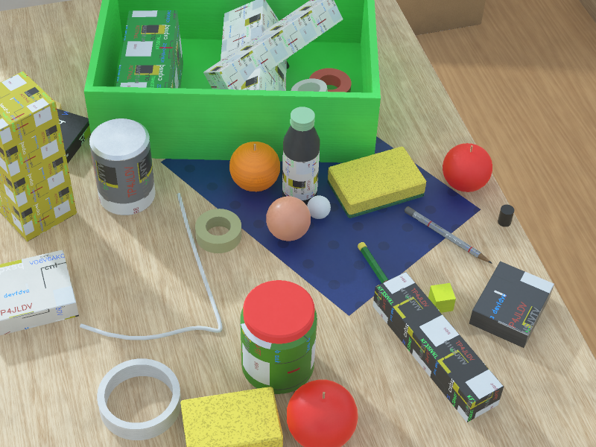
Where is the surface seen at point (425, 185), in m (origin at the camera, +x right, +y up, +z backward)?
(0.167, 0.050, -1.437)

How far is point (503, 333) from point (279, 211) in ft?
1.018

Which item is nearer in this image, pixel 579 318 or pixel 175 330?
pixel 175 330

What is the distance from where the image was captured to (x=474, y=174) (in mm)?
1419

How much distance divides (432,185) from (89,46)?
565mm

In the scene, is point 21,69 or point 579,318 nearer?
point 21,69

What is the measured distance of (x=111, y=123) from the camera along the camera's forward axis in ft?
4.507

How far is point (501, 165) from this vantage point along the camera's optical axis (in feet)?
9.140

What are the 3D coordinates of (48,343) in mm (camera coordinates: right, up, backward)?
(-294, -142, -1285)

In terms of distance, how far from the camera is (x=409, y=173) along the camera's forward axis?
1441 mm

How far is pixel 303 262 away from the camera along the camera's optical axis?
137.5cm

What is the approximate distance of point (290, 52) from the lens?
149.6 cm

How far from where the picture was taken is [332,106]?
1.413 metres

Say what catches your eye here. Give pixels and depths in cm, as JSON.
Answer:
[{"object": "box", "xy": [437, 347], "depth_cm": 124.7}]

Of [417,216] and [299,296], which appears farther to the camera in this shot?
[417,216]

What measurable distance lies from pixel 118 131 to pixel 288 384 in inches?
15.33

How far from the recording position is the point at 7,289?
4.266ft

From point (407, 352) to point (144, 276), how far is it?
1.107ft
